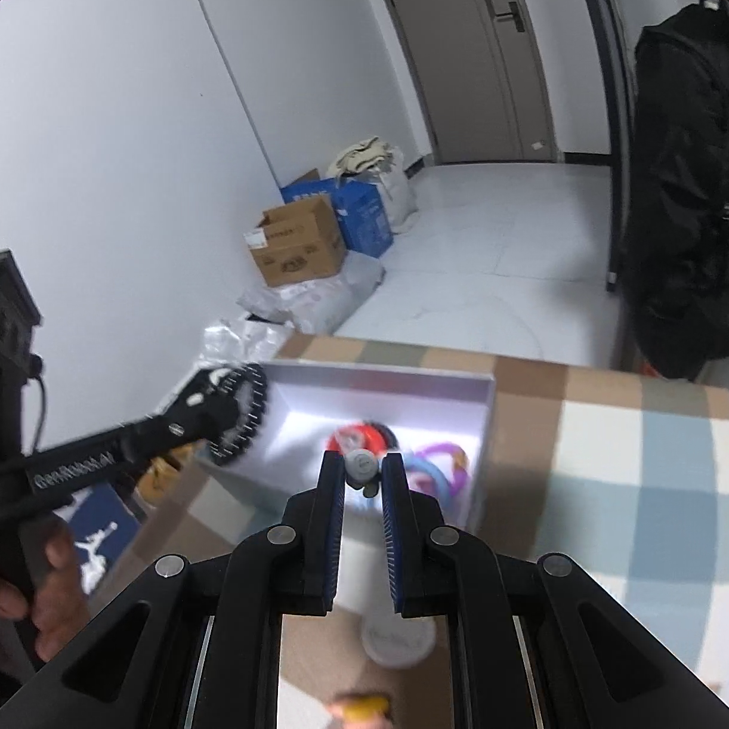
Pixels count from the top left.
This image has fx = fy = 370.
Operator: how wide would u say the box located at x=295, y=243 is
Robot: 0.288 m.
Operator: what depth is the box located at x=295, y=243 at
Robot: 1.061 m.
